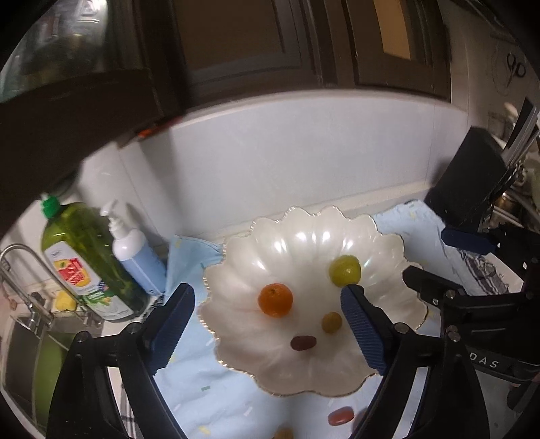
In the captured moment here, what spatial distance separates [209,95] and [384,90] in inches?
13.60

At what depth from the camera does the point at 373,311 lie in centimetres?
8.1

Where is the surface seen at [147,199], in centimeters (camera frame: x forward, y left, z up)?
(28.7, 19.0, 4.8)

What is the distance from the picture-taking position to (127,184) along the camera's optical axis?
262 millimetres

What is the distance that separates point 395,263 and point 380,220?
150 millimetres

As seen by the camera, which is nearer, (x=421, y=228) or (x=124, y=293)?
(x=124, y=293)

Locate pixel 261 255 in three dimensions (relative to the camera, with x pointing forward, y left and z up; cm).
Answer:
(33.0, 1.0, -4.2)

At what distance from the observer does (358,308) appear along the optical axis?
0.087 meters

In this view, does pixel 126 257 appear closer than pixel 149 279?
Yes

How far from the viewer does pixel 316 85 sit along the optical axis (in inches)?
12.50

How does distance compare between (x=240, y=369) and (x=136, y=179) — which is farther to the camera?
(x=136, y=179)

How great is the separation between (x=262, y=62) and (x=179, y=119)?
8.48 inches

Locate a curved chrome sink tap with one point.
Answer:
[22,295]

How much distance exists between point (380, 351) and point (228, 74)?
0.449 metres

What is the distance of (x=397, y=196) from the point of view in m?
0.376

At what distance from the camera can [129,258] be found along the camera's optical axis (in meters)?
0.256

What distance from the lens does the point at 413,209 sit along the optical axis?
344 mm

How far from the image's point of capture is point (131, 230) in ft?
0.874

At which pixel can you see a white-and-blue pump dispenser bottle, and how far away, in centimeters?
(135,253), 26.1 centimeters
